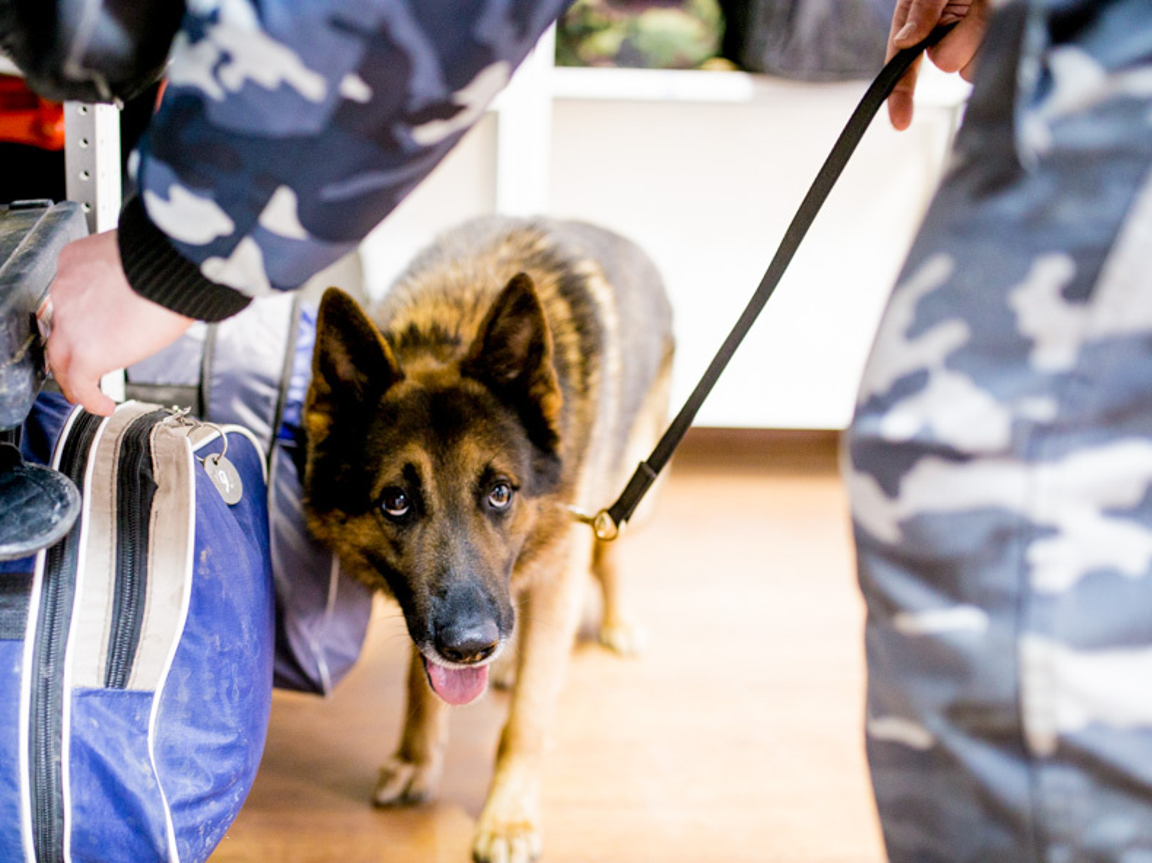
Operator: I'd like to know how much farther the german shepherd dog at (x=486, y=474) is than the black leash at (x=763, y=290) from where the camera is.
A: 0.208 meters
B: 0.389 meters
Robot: A
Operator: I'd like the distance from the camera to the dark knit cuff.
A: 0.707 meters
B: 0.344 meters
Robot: A
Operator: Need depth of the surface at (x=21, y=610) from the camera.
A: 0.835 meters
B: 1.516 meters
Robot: A
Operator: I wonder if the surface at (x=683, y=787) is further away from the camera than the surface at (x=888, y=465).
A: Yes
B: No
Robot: A
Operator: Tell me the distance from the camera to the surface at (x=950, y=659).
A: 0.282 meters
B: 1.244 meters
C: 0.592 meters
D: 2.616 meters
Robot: C
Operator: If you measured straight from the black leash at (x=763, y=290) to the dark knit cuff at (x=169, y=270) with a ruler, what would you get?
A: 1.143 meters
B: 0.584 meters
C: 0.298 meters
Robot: B
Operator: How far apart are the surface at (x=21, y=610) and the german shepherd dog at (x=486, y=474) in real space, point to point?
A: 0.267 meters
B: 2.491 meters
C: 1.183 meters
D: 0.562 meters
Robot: D
